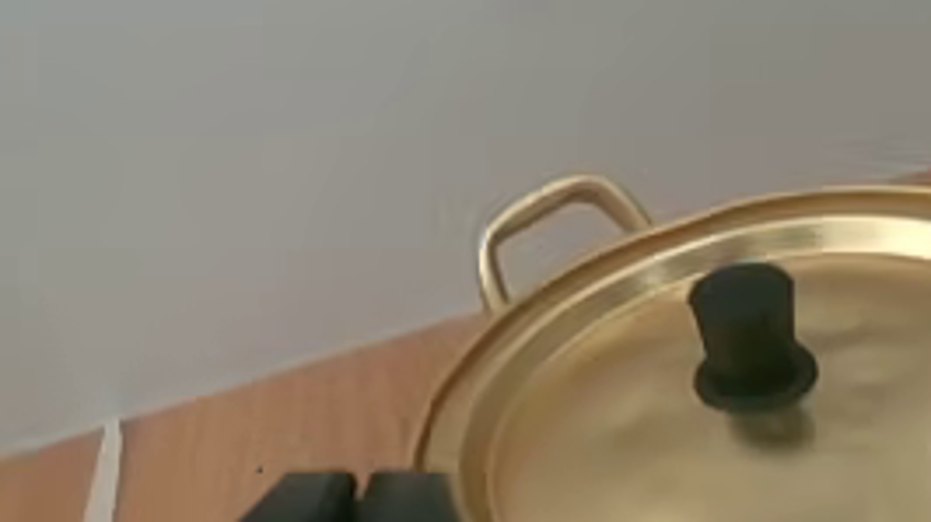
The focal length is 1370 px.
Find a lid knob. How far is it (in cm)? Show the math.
Position in the image: (754, 366)
Edges: (750, 263), (757, 410)
Size in the image = √((757 - 750)² + (410 - 263)²) = 147 px
Actual size ≈ 3.2 cm
Distance = focal length · actual size / size in the image = 1370 · 3.2 / 147 = 29.8 cm
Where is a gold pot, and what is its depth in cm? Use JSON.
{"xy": [810, 464], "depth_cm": 28.0}
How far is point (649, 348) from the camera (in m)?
0.340
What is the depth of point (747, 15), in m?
0.489
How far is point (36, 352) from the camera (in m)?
0.512
